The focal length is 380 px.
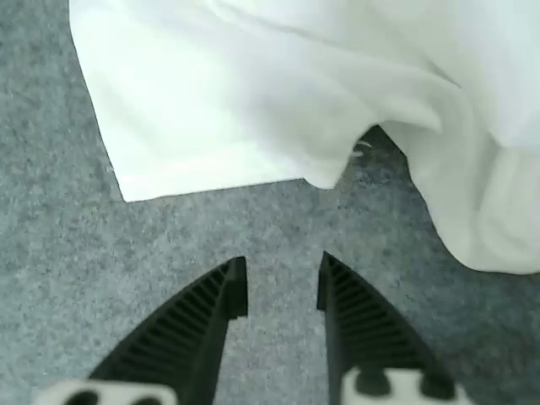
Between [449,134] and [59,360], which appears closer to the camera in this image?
[449,134]

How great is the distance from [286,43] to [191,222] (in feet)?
0.310

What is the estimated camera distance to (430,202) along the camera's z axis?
0.591 ft

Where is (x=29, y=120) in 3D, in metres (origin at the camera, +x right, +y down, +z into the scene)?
(-0.114, -0.040, 0.182)

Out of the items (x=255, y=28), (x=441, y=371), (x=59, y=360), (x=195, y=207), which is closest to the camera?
(x=441, y=371)

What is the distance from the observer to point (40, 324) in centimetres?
20.8

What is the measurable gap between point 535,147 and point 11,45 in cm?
24.1

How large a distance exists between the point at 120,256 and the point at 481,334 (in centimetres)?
18.5

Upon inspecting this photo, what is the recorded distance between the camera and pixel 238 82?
0.566ft

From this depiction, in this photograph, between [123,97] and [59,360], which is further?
[59,360]

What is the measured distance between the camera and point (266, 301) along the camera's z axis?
19.4 centimetres

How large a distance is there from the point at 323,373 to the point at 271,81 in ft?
0.484

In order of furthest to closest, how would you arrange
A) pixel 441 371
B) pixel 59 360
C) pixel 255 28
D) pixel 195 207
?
pixel 59 360 > pixel 195 207 > pixel 255 28 > pixel 441 371

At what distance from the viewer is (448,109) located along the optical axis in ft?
0.558

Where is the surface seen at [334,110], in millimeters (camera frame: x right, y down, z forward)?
(30, -42, 173)

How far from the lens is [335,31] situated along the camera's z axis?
16.5cm

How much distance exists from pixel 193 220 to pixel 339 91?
0.092 m

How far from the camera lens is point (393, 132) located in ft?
0.570

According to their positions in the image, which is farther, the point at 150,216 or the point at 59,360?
the point at 59,360

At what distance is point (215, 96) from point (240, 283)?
0.095 meters

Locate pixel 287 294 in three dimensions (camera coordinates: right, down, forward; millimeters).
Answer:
(10, 46, 193)

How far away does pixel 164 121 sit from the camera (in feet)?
0.585

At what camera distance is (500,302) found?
0.611 ft
